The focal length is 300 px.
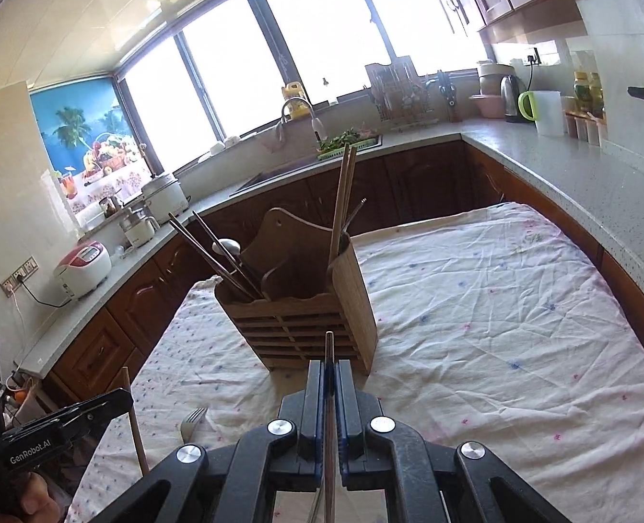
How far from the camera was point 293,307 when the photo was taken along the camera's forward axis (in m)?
0.284

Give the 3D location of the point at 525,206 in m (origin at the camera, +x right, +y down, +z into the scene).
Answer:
(0.393, -0.118, 0.471)

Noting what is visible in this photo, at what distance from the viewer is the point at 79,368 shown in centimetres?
75.0

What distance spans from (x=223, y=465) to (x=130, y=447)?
0.421 m

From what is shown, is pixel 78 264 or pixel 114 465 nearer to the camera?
pixel 114 465

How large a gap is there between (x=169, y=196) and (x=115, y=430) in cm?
167.9

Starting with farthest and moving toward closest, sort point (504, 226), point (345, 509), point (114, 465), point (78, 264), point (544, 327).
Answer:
point (78, 264) → point (504, 226) → point (114, 465) → point (544, 327) → point (345, 509)

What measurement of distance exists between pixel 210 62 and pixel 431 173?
5.799ft

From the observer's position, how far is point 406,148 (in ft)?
3.739

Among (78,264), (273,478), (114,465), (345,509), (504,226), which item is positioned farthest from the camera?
(78,264)

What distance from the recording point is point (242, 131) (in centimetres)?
197.0

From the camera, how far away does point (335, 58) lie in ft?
5.186

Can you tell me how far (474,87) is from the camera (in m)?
1.258

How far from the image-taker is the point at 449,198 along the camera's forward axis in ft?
3.956

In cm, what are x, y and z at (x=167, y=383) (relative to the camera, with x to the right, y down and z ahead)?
(-25.9, 19.6, 41.3)

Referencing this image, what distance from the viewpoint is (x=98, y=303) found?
91.0cm

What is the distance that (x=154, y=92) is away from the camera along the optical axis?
1.837 m

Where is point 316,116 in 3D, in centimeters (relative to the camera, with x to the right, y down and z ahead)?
(-3.5, -83.9, 156.3)

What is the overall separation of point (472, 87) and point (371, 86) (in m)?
0.556

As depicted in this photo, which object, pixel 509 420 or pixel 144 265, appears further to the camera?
pixel 144 265

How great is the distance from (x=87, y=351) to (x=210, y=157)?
1526mm

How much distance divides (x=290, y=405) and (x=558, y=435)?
24.4cm

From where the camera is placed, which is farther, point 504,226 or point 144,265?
point 144,265
